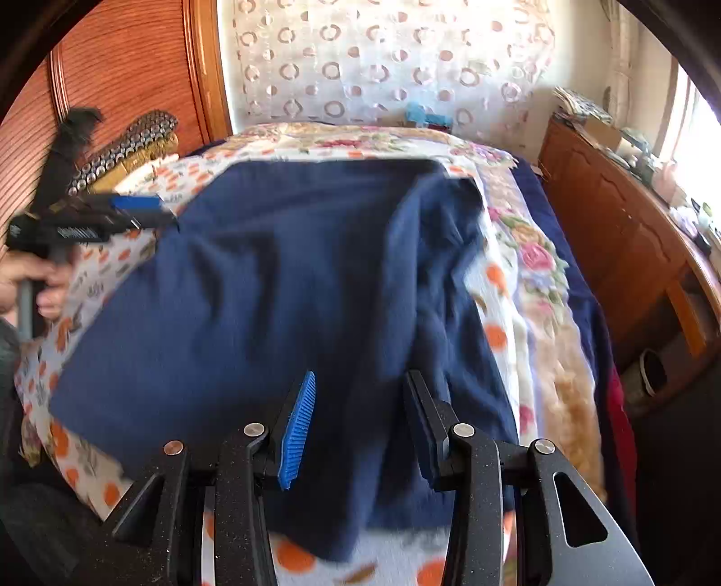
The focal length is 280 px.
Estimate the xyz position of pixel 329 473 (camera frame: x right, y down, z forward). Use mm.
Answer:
(-13, 73, 107)

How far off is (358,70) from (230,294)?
2.040 metres

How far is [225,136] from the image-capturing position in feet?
6.019

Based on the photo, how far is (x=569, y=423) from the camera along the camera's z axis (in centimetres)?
35.8

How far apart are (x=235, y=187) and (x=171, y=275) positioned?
5.03 inches

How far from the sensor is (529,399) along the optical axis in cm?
39.4

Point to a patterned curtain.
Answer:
(383, 59)

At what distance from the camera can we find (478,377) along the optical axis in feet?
0.492

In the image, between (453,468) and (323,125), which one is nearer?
(453,468)

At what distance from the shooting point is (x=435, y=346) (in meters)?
0.132

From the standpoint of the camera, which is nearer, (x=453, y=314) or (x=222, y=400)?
(x=222, y=400)

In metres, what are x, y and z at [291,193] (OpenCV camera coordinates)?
(-0.059, -0.099, 0.223)

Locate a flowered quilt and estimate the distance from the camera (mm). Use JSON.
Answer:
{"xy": [536, 262], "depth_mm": 615}

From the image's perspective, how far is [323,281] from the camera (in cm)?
16.1

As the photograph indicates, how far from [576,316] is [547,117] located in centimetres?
176.9

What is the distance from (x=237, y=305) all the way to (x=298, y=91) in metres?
2.177

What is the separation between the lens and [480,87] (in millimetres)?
1286

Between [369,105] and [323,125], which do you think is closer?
[323,125]

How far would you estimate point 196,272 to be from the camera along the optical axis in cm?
16.3
